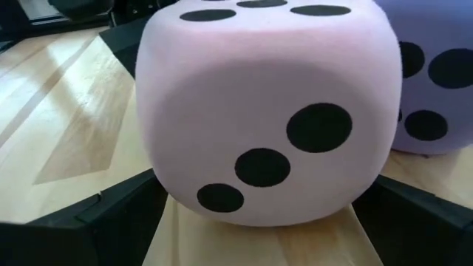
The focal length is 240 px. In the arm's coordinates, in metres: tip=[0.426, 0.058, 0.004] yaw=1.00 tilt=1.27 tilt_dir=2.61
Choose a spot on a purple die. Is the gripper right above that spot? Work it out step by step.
Purple die: at (433, 81)
Spot straight below the gripper: (260, 174)
Error right in the picture ~ 0.076 m
Error up in the picture ~ 0.017 m
Picture right, in the arm's axes = (cos(yaw), sin(yaw)) = (cos(1.00), sin(1.00)) = (0.540, 0.841)
Picture up, in the arm's axes = (-sin(yaw), cos(yaw)) = (-0.841, 0.540)
Move = error right * picture right + error up * picture up = 0.076 * (0.540, 0.841) + 0.017 * (-0.841, 0.540) = (0.027, 0.073) m
Goal = tip + move = (0.426, 0.058) + (0.027, 0.073) = (0.453, 0.131) m
Length of the move = sqrt(0.027**2 + 0.073**2) = 0.078 m
Lined up (within 0.02 m)? 0.078 >= 0.02, so no
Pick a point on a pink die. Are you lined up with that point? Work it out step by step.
Pink die: at (267, 111)
Spot straight below the gripper: (260, 174)
Error right in the picture ~ 0.004 m
Error up in the picture ~ -0.023 m, after correcting for the viewing angle (in raw pixels, the point is above the landing spot)
Picture right, in the arm's axes = (cos(yaw), sin(yaw)) = (cos(1.00), sin(1.00)) = (0.540, 0.841)
Picture up, in the arm's axes = (-sin(yaw), cos(yaw)) = (-0.841, 0.540)
Move = error right * picture right + error up * picture up = 0.004 * (0.540, 0.841) + (-0.023) * (-0.841, 0.540) = (0.022, -0.009) m
Goal = tip + move = (0.426, 0.058) + (0.022, -0.009) = (0.448, 0.049) m
Length of the move = sqrt(0.022**2 + (-0.009)**2) = 0.024 m
Lined up (within 0.02 m)? 0.024 >= 0.02, so no
